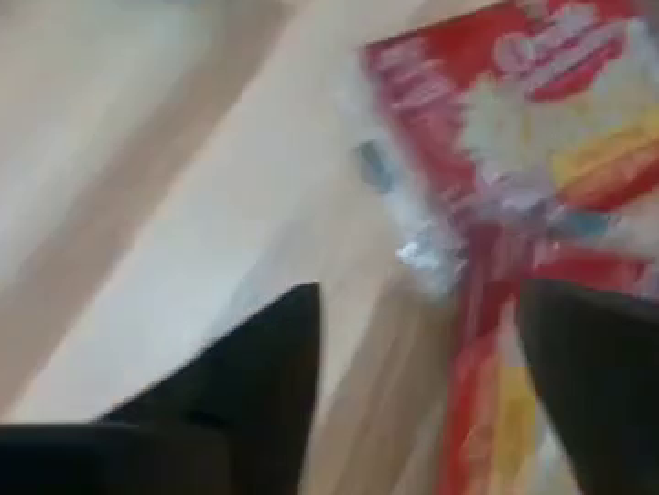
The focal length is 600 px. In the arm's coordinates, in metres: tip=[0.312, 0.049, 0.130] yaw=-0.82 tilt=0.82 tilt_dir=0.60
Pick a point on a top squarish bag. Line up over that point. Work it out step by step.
Top squarish bag: pixel (535, 98)
Spot straight below the gripper: (345, 397)
Offset right in the image ≈ 0.077 m
Offset up in the image ≈ 0.121 m
Image right, in the arm's axes = (cos(yaw), sin(yaw)) = (cos(-0.82), sin(-0.82)) = (0.682, -0.731)
Image up, in the arm's axes = (-sin(yaw), cos(yaw)) = (0.731, 0.682)
Move = offset right × image right + offset up × image up = 0.077 × (0.682, -0.731) + 0.121 × (0.731, 0.682) = (0.141, 0.026) m
Goal = tip + move = (0.312, 0.049) + (0.141, 0.026) = (0.453, 0.075) m
Length of the move = √(0.141² + 0.026²) = 0.143 m
Lined up before moving (within 0.02 m)? 0.143 ≥ 0.02, so no
